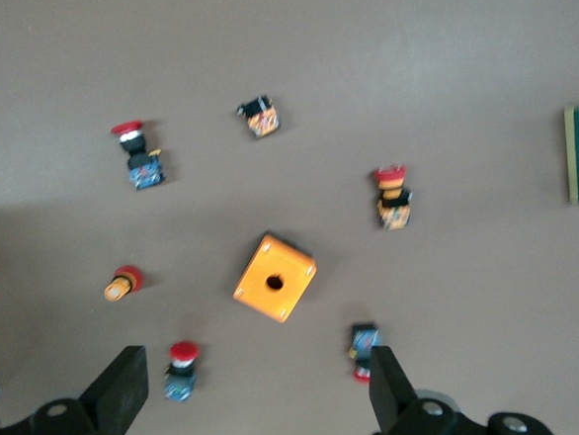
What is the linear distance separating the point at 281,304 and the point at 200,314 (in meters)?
0.137

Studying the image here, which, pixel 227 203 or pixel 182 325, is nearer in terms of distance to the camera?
pixel 227 203

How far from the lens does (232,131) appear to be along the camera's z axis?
1.568 ft

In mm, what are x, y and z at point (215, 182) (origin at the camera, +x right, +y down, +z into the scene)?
(-94, -45, 491)

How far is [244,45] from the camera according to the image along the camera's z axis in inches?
18.03

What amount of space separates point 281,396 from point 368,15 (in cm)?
52.3

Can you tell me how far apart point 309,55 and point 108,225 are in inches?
13.16

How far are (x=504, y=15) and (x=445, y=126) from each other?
0.459 feet

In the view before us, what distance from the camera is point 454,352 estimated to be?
546mm

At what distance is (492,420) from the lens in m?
0.100

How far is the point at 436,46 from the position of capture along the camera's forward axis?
461 millimetres

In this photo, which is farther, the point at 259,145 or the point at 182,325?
the point at 182,325

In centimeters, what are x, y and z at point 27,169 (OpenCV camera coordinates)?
(-33.3, -6.1, 48.5)

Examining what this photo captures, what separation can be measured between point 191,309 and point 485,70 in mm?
488

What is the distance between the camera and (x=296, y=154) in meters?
0.485

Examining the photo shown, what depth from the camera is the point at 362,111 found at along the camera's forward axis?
47.5cm

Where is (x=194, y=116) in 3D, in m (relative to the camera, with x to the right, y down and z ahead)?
(-0.117, -0.124, 0.474)

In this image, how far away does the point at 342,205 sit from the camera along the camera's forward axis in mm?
499

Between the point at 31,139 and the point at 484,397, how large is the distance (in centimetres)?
72.2

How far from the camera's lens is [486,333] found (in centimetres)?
54.0

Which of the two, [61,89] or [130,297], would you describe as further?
[130,297]
